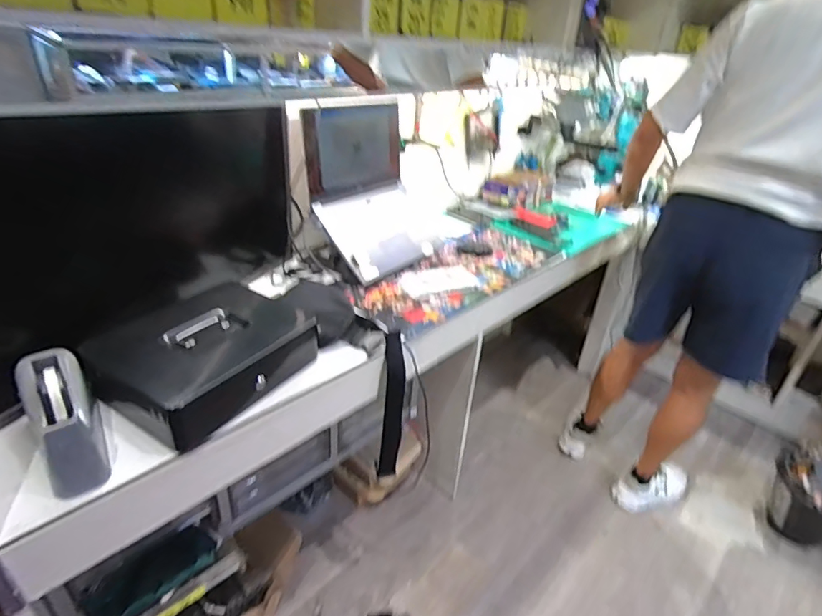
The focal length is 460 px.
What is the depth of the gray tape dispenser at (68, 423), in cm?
62.1
